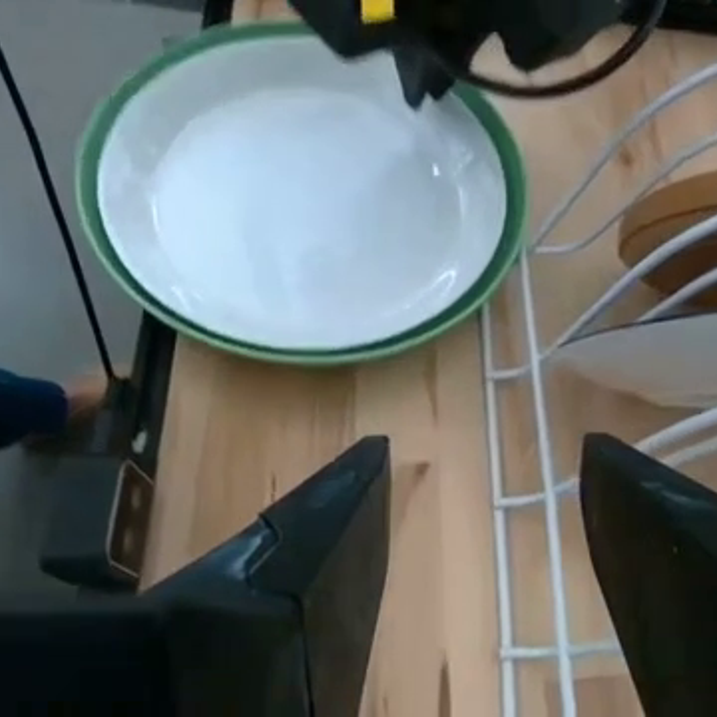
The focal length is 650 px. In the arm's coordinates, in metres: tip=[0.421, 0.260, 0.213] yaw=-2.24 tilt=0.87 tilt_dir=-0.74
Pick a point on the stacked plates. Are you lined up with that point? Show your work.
Stacked plates: at (315, 200)
Going straight down, the gripper lands at: (406, 626)
Gap right in the picture: about -0.064 m
Gap up in the picture: about 0.240 m
Picture right, in the arm's axes = (cos(yaw), sin(yaw)) = (cos(-2.24), sin(-2.24)) = (-0.620, -0.784)
Picture up, in the arm's axes = (-sin(yaw), cos(yaw)) = (0.784, -0.620)
Move = gap right * picture right + gap up * picture up = -0.064 * (-0.620, -0.784) + 0.240 * (0.784, -0.620) = (0.228, -0.099) m
Target = tip + move = (0.421, 0.260) + (0.228, -0.099) = (0.649, 0.161) m
Distance to move = sqrt(0.228^2 + (-0.099)^2) = 0.249 m
Lined up (within 0.02 m)? 0.249 >= 0.02, so no
